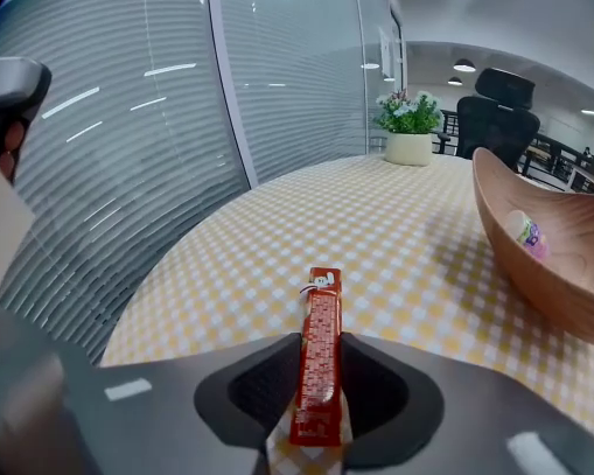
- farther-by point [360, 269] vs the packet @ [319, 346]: 5.8 centimetres
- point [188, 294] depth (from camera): 18.2 centimetres
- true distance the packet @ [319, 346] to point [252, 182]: 53.9 centimetres
